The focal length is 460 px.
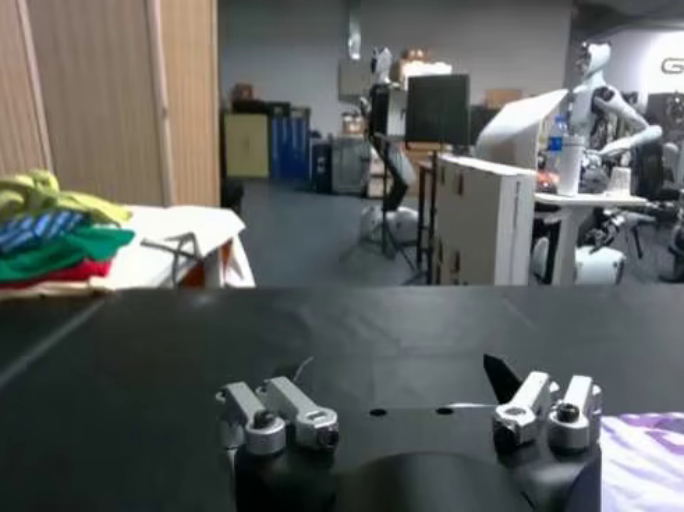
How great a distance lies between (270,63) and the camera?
717.5cm

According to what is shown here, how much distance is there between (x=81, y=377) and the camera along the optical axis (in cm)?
43.1

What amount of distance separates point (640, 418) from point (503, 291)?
325 millimetres

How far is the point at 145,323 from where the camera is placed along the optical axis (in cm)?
53.7

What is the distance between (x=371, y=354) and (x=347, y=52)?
7173 mm

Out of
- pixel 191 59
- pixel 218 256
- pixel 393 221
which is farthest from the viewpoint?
pixel 393 221

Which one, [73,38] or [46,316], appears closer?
[46,316]

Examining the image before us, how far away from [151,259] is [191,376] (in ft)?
1.352

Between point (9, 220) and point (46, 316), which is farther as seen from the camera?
point (9, 220)

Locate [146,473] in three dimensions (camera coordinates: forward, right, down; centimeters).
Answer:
(31.4, -12.8, 14.4)

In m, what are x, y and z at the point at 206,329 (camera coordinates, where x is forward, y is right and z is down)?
(0.522, -0.148, 0.081)

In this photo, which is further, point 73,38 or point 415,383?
point 73,38

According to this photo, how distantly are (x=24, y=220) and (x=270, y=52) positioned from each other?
23.611ft

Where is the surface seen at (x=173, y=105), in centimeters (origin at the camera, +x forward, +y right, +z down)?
(206.4, -72.9, -65.9)

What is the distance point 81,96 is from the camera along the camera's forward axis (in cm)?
199.0

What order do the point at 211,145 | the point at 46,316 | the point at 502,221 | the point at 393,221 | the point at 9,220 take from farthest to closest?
the point at 393,221
the point at 211,145
the point at 502,221
the point at 9,220
the point at 46,316

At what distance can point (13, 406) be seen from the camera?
390 mm

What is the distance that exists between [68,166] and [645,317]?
88.36 inches

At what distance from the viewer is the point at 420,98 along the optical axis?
2.228 meters

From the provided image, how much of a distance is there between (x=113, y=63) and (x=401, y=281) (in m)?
1.969

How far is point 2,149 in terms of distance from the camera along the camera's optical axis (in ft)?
6.510

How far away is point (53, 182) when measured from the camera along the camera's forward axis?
2.459 ft

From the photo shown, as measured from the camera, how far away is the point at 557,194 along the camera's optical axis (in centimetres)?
145.7
